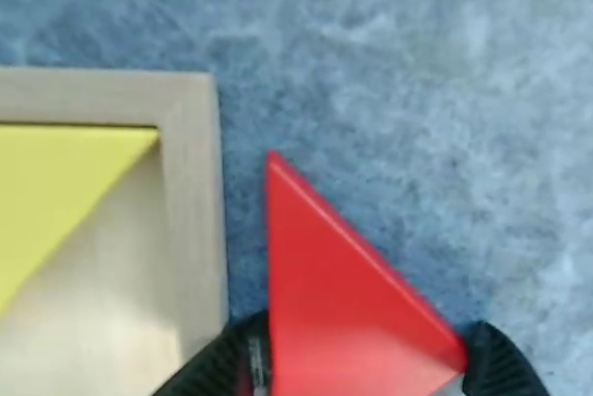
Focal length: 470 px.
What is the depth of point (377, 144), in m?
0.099
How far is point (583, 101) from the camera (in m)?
0.095
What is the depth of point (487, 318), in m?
0.115
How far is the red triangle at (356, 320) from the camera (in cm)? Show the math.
Actual span ~ 4.0 cm
Edge pixels: (271, 322), (442, 318)
Span in the image = sqrt((442 - 271)**2 + (322 - 318)**2) = 171 px
Depth = focal length * actual span / span in the image = 470 * 4.0 / 171 = 11.0 cm
